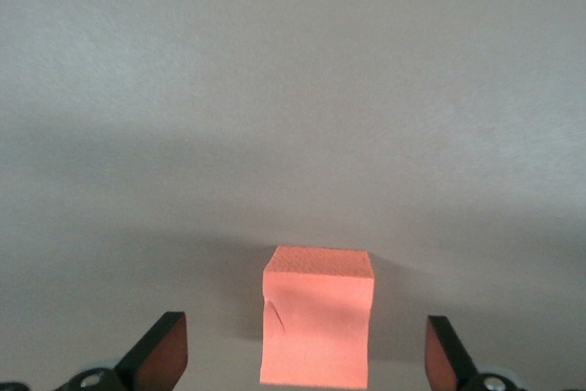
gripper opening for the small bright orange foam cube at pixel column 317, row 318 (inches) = 2
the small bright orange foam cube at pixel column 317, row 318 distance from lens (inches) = 8
